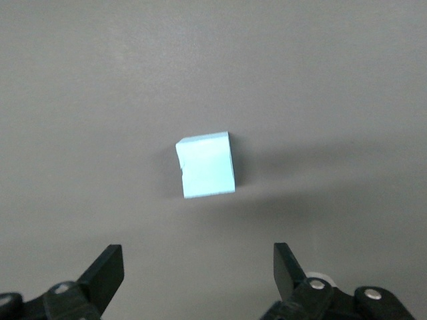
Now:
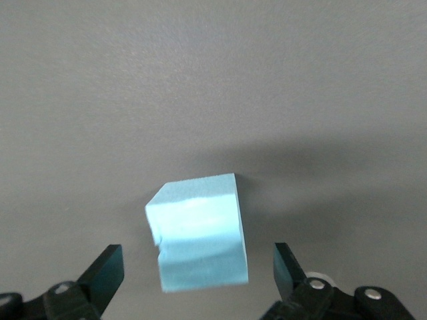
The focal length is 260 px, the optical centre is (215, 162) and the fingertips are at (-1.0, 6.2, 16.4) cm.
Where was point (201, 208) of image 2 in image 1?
[208, 145]
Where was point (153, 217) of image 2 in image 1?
[180, 150]
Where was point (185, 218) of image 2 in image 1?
[198, 151]
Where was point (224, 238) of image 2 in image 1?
[221, 163]
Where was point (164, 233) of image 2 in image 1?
[186, 161]
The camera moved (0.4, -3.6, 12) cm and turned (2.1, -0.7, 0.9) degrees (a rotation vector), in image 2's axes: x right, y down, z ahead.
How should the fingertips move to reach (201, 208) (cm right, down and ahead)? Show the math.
Same point in image 1: (208, 145)
Lens distortion: small
Corrected for the turn = (208, 145) rotated by (-2.1, 0.7, -0.9) degrees = (211, 155)
Disparity in y = 155 − 208 = -53 px
Pixels from centre = 155 − 162 = -7 px
Depth = (focal length × move down − pixels from centre × move ahead) / disparity = (260 × (-3.6) − (-7) × 12) / (-53) = (-936 − (-84)) / (-53) = -852 / (-53) = 16.1 cm
Right of the camera = (x − centre x) × depth / focal length = (201 − 215) × 16.1 / 260 = -0.9 cm
Down from the camera = (y − centre y) × depth / focal length = (208 − 162) × 16.1 / 260 = 2.8 cm
From the fingertips = (right, down, depth) − fingertips = (-0.9, 2.8, 16.1) − (-1.0, 6.2, 16.4) = (0.1, -3.4, -0.3) cm
Between the fingers? no
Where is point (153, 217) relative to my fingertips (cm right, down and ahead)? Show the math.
Same point in image 1: (180, 150)
Lens distortion: small
Corrected for the turn = (180, 150) rotated by (-2.1, 0.7, -0.9) degrees = (183, 160)
Disparity in y = 160 − 217 = -57 px
Pixels from centre = 160 − 162 = -2 px
Depth = (focal length × move down − pixels from centre × move ahead) / disparity = (260 × (-3.6) − (-2) × 12) / (-57) = (-936 − (-24)) / (-57) = -912 / (-57) = 16.0 cm
Right of the camera = (x − centre x) × depth / focal length = (153 − 215) × 16.0 / 260 = -3.8 cm
Down from the camera = (y − centre y) × depth / focal length = (217 − 162) × 16.0 / 260 = 3.4 cm
From the fingertips = (right, down, depth) − fingertips = (-3.8, 3.4, 16.0) − (-1.0, 6.2, 16.4) = (-2.8, -2.8, -0.4) cm
Between the fingers? no
